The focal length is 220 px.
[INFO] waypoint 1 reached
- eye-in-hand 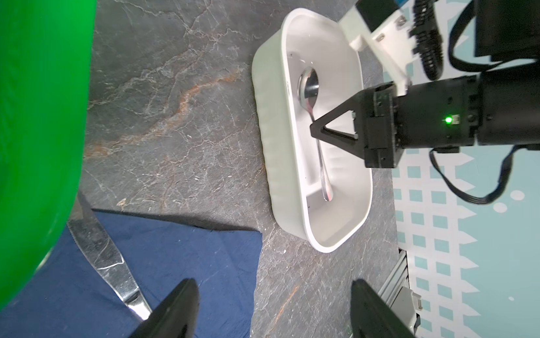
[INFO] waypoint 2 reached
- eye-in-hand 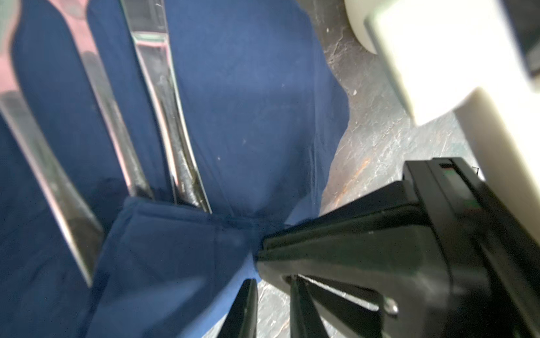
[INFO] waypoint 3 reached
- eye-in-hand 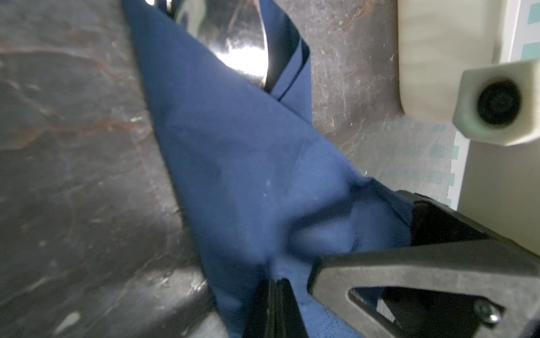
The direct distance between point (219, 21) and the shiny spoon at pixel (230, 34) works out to 0.5 cm.
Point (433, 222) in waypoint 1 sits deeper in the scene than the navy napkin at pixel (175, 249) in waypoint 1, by 37.4 cm.
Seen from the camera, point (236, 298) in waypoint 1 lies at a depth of 23.1 cm.
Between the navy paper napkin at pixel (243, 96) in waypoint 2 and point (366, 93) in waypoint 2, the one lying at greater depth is point (366, 93) in waypoint 2.
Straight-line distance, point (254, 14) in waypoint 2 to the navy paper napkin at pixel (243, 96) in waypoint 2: 3.3 cm.
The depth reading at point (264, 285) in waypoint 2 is 13.2 cm.
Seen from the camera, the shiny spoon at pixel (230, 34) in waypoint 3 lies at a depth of 7.2 cm.
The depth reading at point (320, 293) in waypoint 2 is 10.8 cm.
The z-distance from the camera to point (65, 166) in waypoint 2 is 6.9 cm.
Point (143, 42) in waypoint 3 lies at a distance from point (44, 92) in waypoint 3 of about 2.6 cm.
